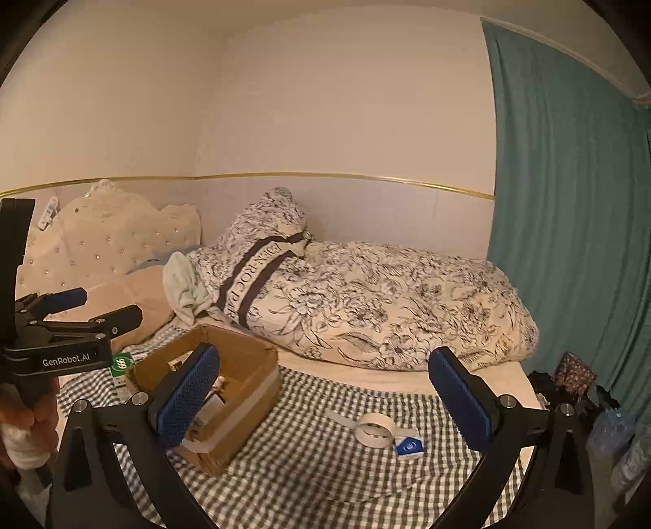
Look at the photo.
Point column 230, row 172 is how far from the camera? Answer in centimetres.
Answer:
160.2 cm
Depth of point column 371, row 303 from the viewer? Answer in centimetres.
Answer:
73.4 cm
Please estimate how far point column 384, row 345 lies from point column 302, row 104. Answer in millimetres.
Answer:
1449 mm
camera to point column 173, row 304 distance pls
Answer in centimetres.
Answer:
80.3 cm
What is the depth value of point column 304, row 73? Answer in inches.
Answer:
49.1 in
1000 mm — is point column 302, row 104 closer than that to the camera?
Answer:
no
